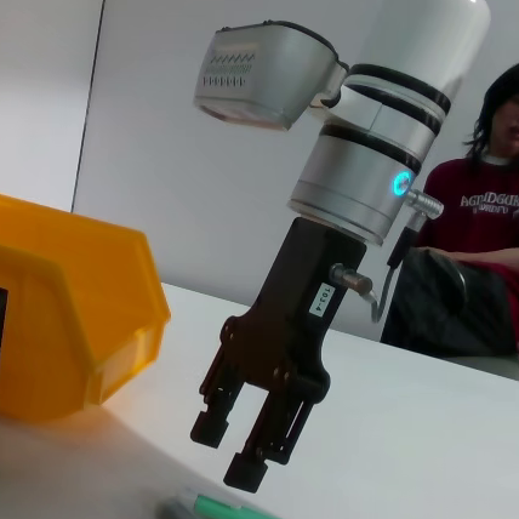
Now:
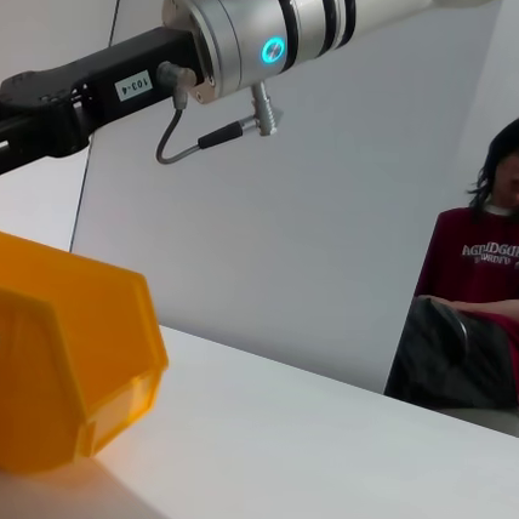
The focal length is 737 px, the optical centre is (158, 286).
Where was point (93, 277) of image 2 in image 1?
[96, 236]
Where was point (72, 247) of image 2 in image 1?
[73, 208]
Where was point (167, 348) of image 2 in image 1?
[169, 302]
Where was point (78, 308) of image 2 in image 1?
[82, 267]
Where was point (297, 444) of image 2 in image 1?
hidden
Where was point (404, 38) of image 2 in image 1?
out of view
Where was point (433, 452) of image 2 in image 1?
[427, 394]
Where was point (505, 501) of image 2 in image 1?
[495, 437]
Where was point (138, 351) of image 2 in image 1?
[141, 305]
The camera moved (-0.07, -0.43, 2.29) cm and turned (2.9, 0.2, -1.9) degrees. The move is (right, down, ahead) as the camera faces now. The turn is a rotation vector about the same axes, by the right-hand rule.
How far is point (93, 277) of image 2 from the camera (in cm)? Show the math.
Match in image 1: (96, 236)
Lens distortion: small
Without the rotation = (96, 236) rotated by (-2.9, -0.2, 1.9) degrees = (95, 271)
Shift in y = 271 - 277 = -6 px, too small to triangulate
Depth by eye ~ 55.6 cm
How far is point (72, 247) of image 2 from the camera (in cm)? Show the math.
Match in image 1: (73, 208)
Lens distortion: small
Without the rotation = (73, 208) rotated by (-2.9, -0.2, 1.9) degrees = (73, 243)
Shift in y = 243 - 247 = -4 px, too small to triangulate
Depth by eye ~ 91.3 cm
